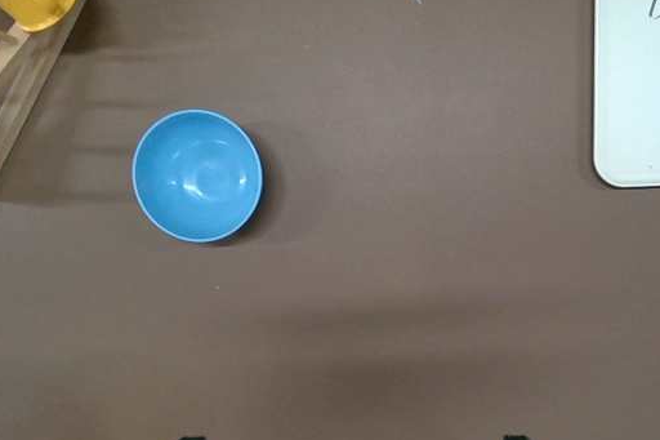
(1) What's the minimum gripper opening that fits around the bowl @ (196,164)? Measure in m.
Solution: 0.129 m
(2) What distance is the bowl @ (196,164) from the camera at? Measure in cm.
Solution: 54.4 cm
